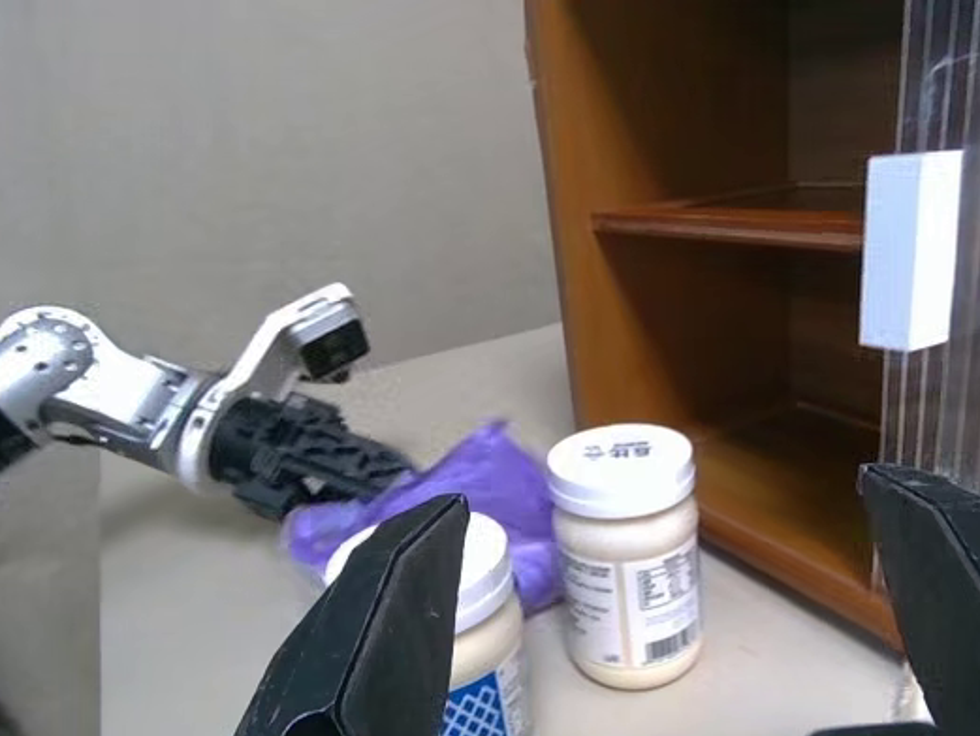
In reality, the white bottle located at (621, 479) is 0.05 meters wide.
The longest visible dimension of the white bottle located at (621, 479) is 0.10 meters.
